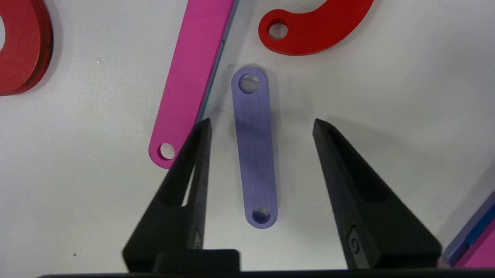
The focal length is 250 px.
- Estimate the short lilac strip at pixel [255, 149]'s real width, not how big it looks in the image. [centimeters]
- 1.9 cm
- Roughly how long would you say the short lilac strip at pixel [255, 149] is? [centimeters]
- 9.0 cm
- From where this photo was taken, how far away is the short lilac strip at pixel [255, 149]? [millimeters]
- 134 mm
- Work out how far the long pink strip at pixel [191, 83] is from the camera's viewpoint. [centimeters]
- 12.3 cm
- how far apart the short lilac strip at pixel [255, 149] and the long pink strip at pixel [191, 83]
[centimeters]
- 4.7 cm
